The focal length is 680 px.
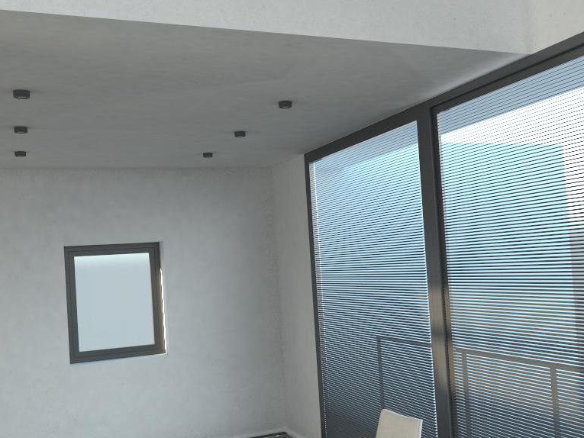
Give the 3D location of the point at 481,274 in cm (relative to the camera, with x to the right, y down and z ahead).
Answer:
(110, 32, 390)

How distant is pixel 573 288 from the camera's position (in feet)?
10.6

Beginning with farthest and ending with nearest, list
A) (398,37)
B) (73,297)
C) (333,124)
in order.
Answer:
(73,297), (333,124), (398,37)

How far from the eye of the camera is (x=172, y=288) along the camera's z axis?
259 inches

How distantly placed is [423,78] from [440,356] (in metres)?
1.74

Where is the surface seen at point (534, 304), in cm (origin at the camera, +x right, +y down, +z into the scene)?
(125, 44, 344)

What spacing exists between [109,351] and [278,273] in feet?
5.92

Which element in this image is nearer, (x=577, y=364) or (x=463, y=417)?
(x=577, y=364)

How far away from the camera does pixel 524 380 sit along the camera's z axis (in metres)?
3.53

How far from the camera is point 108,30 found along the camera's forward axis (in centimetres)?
279

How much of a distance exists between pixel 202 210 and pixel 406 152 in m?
2.74

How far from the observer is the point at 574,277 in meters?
3.23

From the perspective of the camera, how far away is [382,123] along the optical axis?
487 cm

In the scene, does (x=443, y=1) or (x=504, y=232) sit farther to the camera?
(x=504, y=232)

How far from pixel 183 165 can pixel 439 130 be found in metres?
2.96

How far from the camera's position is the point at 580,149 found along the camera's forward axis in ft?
10.3

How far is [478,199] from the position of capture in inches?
152

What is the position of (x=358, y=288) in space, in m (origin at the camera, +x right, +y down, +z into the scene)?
(0.52, 0.54, 5.30)

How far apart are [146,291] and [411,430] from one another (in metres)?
4.14

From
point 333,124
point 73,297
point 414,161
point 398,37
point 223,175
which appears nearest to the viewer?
point 398,37

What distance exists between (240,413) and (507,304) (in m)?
3.77

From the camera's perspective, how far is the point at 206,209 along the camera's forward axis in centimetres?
676

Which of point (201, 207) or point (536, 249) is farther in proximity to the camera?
point (201, 207)
